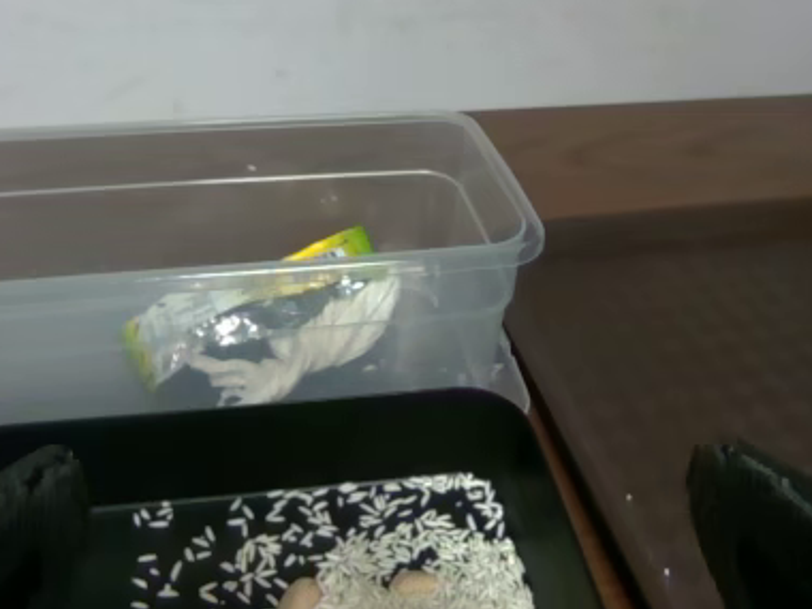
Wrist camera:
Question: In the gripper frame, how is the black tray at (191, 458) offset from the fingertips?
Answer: You'd move 2.9 inches left, 4.8 inches down and 5.1 inches forward.

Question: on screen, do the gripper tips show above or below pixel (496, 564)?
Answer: In the frame, the gripper tips are above pixel (496, 564).

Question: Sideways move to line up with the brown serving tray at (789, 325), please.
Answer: Estimate: 8.6 inches right.

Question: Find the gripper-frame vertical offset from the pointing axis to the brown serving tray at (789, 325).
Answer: You'd move 5.3 inches down.

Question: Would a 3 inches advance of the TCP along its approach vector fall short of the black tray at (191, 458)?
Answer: yes

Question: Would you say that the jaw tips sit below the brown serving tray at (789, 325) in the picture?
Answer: Yes.

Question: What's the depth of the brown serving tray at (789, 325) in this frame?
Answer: Approximately 14.5 inches.

